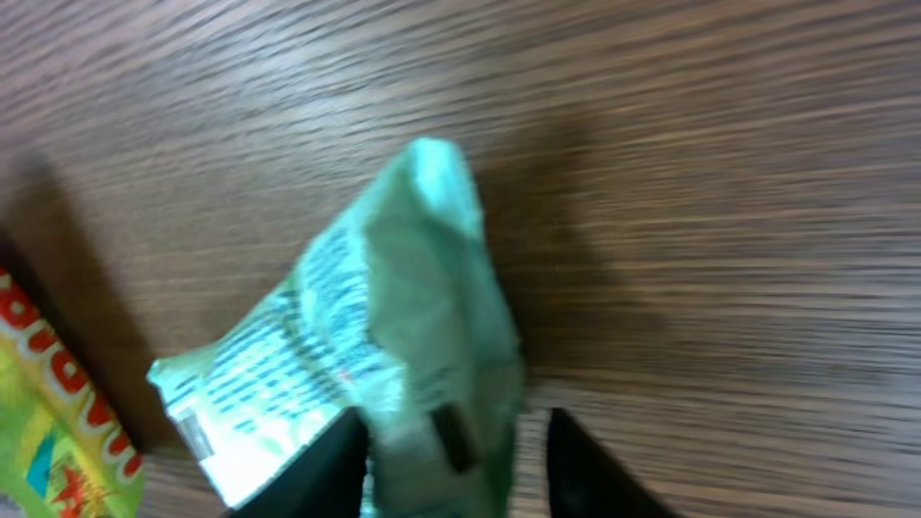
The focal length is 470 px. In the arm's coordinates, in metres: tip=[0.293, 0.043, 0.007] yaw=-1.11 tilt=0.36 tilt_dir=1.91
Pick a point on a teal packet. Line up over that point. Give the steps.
Teal packet: pixel (379, 335)
Spot straight below the gripper: (455, 428)
Offset right in the image ≈ -0.007 m
Offset up in the image ≈ 0.029 m
Image right, in the arm's axes = (cos(yaw), sin(yaw)) = (cos(-1.11), sin(-1.11)) = (0.445, -0.896)
Image up, in the arm's axes = (-sin(yaw), cos(yaw)) = (0.896, 0.445)
Move = offset right · image right + offset up · image up = -0.007 · (0.445, -0.896) + 0.029 · (0.896, 0.445) = (0.023, 0.019) m
Goal = tip + move = (0.293, 0.043) + (0.023, 0.019) = (0.316, 0.062) m
Length of the move = √(0.023² + 0.019²) = 0.030 m
Lined up before the move (within 0.02 m)? 0.030 ≥ 0.02, so no
